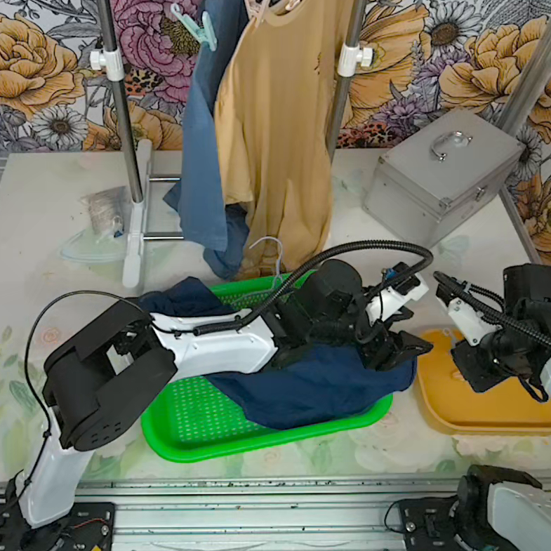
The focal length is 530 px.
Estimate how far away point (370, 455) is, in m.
0.83
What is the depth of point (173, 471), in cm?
80.7
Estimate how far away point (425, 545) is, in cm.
73.8
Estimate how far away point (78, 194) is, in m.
1.17
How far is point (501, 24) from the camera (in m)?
1.03
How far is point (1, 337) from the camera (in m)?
0.95
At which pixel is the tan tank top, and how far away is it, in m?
(282, 64), 0.696 m
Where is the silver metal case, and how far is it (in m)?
(425, 188), 0.971 m
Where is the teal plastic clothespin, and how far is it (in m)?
(203, 33), 0.632 m
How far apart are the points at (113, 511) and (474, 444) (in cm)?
55.8
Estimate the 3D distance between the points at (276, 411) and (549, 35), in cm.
87.3
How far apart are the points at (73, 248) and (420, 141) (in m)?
0.72
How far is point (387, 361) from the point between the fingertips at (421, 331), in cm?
9.3
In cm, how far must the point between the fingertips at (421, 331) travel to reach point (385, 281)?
15.0
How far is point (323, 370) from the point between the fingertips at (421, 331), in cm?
15.5
